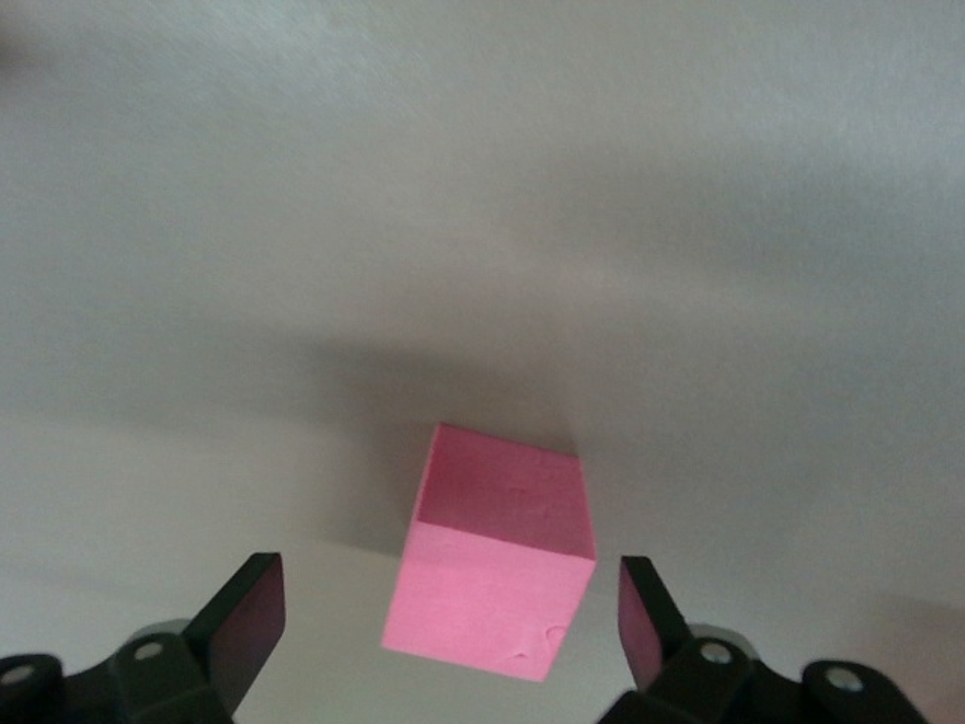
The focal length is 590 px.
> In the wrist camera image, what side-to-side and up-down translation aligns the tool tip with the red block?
Right by 1.4 centimetres, up by 0.0 centimetres
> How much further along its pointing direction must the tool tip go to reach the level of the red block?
2.0 centimetres
